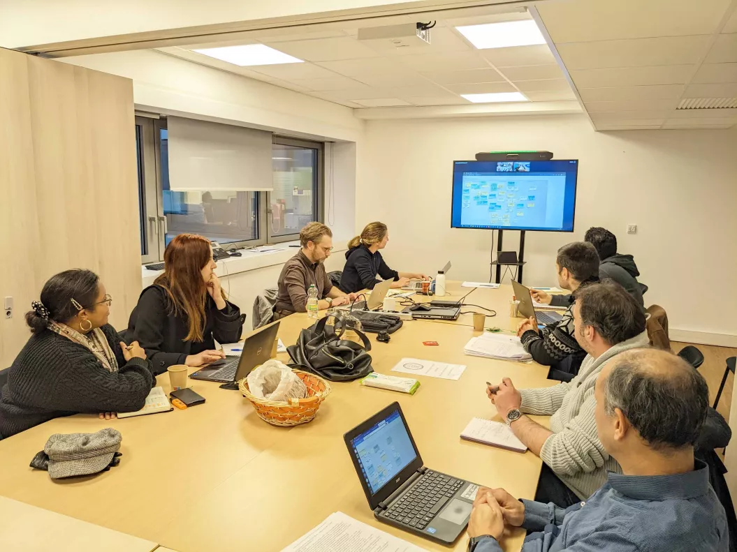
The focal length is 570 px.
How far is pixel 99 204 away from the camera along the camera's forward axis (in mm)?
3328

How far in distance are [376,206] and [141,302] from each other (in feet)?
16.3

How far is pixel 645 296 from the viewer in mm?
6520

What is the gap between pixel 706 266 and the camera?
6289 mm

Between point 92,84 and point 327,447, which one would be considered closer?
point 327,447

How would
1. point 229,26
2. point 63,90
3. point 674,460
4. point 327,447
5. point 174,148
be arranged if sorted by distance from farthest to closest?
point 174,148 > point 63,90 > point 229,26 > point 327,447 > point 674,460

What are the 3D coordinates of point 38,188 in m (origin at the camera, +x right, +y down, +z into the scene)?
(-1.74, -0.46, 2.98)

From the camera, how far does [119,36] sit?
275 cm

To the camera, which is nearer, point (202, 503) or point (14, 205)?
point (202, 503)

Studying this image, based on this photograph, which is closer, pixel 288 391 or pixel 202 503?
pixel 202 503

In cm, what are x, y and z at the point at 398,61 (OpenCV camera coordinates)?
(23, -164, 433)

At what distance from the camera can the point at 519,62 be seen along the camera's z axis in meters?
4.29

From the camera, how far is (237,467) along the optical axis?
1.75 meters

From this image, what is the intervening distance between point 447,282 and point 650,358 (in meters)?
4.17

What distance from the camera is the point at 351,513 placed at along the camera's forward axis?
1526 millimetres

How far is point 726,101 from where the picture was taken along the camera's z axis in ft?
14.8

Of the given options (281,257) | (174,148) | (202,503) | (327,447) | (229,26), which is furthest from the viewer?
(281,257)

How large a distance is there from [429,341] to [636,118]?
3.67 meters

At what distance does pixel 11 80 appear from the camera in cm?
283

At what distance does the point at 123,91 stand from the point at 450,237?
15.0ft

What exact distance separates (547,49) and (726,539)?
342 cm

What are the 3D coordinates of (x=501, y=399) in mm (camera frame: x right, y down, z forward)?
(511, 473, 2164)

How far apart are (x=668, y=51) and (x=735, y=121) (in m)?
3.18
